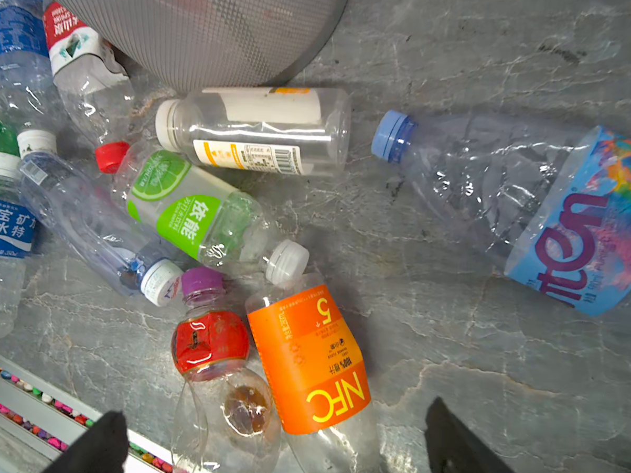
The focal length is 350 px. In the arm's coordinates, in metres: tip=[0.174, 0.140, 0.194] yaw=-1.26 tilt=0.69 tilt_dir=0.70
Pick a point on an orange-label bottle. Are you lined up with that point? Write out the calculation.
Orange-label bottle: at (311, 357)
Spot straight below the gripper: (336, 351)
Gap right in the image ≈ -0.015 m
Gap up in the image ≈ -0.003 m
Image right, in the arm's axes = (cos(yaw), sin(yaw)) = (cos(-1.26), sin(-1.26)) = (0.306, -0.952)
Image up, in the arm's axes = (-sin(yaw), cos(yaw)) = (0.952, 0.306)
Move = gap right × image right + gap up × image up = -0.015 × (0.306, -0.952) + (-0.003) × (0.952, 0.306) = (-0.007, 0.013) m
New position = tip + move = (0.174, 0.140) + (-0.007, 0.013) = (0.167, 0.153) m
Distance to move = √((-0.007)² + 0.013²) = 0.015 m
Lined up (within 0.02 m)? 0.015 < 0.02, so yes
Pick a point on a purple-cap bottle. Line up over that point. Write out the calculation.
Purple-cap bottle: at (209, 341)
Spot straight below the gripper: (336, 351)
Gap right in the image ≈ -0.086 m
Gap up in the image ≈ 0.003 m
Image right, in the arm's axes = (cos(yaw), sin(yaw)) = (cos(-1.26), sin(-1.26)) = (0.306, -0.952)
Image up, in the arm's axes = (-sin(yaw), cos(yaw)) = (0.952, 0.306)
Move = gap right × image right + gap up × image up = -0.086 × (0.306, -0.952) + 0.003 × (0.952, 0.306) = (-0.023, 0.083) m
New position = tip + move = (0.174, 0.140) + (-0.023, 0.083) = (0.151, 0.223) m
Distance to move = √((-0.023)² + 0.083²) = 0.086 m
Already lined up (within 0.02 m)? 0.086 ≥ 0.02, so no
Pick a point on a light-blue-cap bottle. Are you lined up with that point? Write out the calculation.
Light-blue-cap bottle: at (557, 210)
Spot straight below the gripper: (336, 351)
Gap right in the image ≈ 0.124 m
Gap up in the image ≈ 0.076 m
Image right, in the arm's axes = (cos(yaw), sin(yaw)) = (cos(-1.26), sin(-1.26)) = (0.306, -0.952)
Image up, in the arm's axes = (-sin(yaw), cos(yaw)) = (0.952, 0.306)
Move = gap right × image right + gap up × image up = 0.124 × (0.306, -0.952) + 0.076 × (0.952, 0.306) = (0.110, -0.095) m
New position = tip + move = (0.174, 0.140) + (0.110, -0.095) = (0.284, 0.045) m
Distance to move = √(0.110² + (-0.095)²) = 0.145 m
Lined up (within 0.02 m)? 0.145 ≥ 0.02, so no
